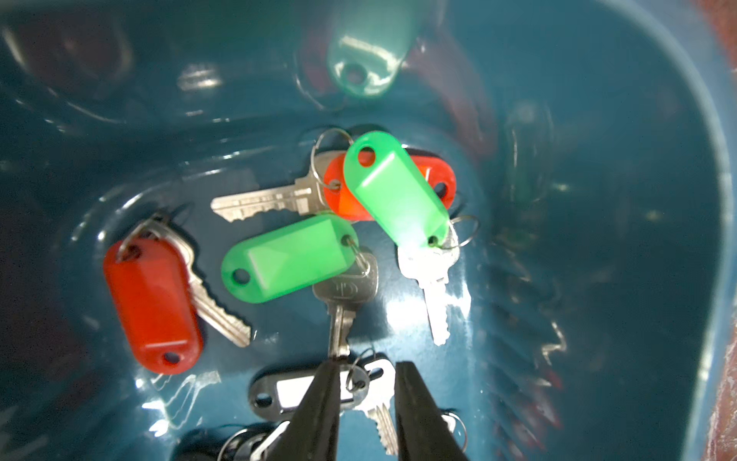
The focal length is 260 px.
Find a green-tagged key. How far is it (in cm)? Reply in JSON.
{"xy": [295, 256], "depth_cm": 9.0}
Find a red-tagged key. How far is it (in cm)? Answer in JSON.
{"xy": [147, 277], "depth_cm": 8.3}
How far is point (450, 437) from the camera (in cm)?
6.1
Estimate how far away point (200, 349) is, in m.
0.094
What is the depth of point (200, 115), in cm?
7.7
